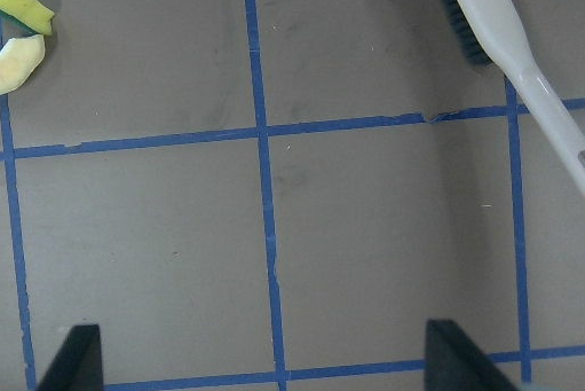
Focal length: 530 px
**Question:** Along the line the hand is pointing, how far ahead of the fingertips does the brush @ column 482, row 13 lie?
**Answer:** To be level with the brush @ column 482, row 13, the gripper must still advance 30.3 centimetres.

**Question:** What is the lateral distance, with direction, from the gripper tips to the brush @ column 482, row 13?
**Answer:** The side offset from the fingertips to the brush @ column 482, row 13 works out to 20.5 centimetres right.

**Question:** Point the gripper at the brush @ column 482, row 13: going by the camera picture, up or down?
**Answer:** To be aimed dead at the brush @ column 482, row 13, I should move in my camera view up.

